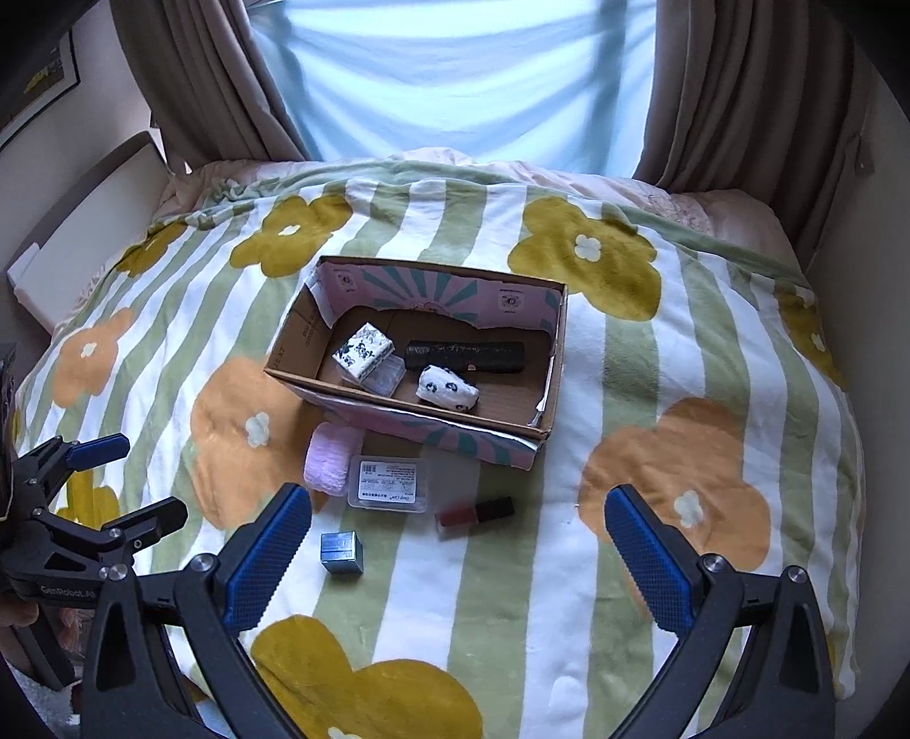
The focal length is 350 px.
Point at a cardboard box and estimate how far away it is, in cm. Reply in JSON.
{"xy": [415, 301], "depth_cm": 45.2}
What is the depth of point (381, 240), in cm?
54.3
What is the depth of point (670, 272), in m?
0.450
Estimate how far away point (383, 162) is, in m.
0.645
